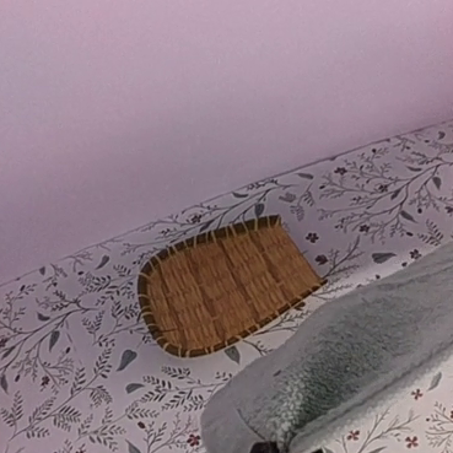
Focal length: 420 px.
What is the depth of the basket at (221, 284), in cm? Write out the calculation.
Real size: about 20.6 cm
Edges: (147, 324), (294, 244)
Apparent size = sqrt((294 - 147)^2 + (324 - 244)^2) = 167 px
Depth = focal length * real size / apparent size = 420 * 20.6 / 167 = 51.8 cm
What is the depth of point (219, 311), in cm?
49.8
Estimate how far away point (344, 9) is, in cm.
49.5
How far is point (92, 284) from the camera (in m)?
0.55
